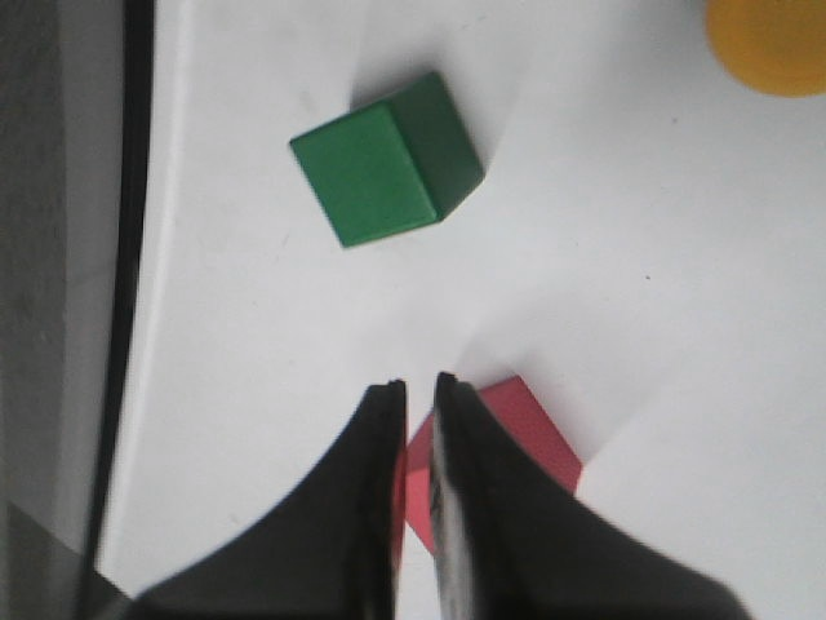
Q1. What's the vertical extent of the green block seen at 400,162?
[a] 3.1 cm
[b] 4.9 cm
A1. b

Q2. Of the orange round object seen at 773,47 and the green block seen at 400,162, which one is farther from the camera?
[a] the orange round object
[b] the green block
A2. b

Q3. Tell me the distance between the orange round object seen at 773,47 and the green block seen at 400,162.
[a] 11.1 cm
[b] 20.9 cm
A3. a

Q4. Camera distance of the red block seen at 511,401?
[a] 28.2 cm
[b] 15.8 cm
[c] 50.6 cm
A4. a

